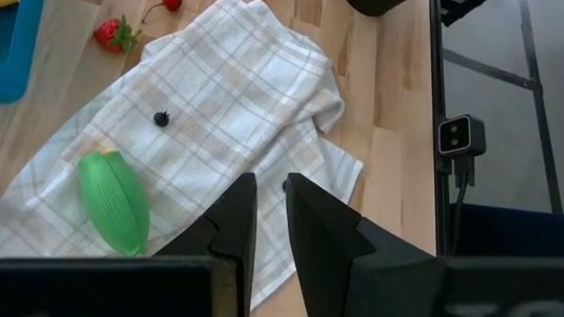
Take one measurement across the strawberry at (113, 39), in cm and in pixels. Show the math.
Actual size ~ 3.4 cm
Endpoints: (105, 48), (128, 25)
Size in the image = sqrt((128 - 105)**2 + (48 - 25)**2) = 33 px
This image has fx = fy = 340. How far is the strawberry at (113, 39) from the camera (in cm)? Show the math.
Distance from the camera = focal length * actual size / size in the image = 340 * 3.4 / 33 = 35.0 cm
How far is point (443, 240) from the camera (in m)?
0.41
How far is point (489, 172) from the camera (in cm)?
159.7
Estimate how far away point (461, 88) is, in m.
1.70
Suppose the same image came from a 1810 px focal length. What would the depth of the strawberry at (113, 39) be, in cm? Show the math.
Distance from the camera = focal length * actual size / size in the image = 1810 * 3.4 / 33 = 186.5 cm
